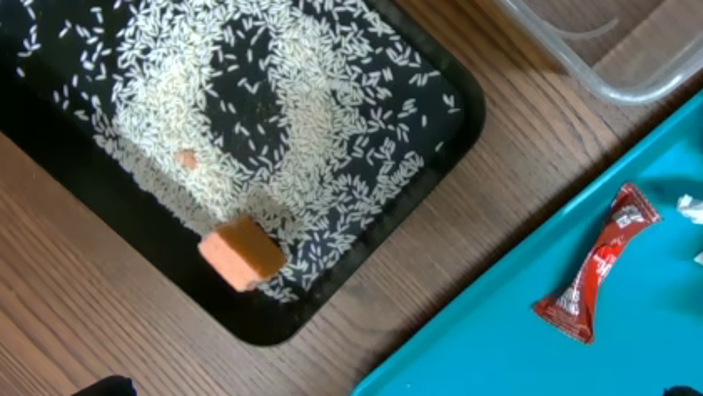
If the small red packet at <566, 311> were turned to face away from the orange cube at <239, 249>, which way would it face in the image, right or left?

Right.

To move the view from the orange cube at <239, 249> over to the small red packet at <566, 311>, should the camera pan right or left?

Right.

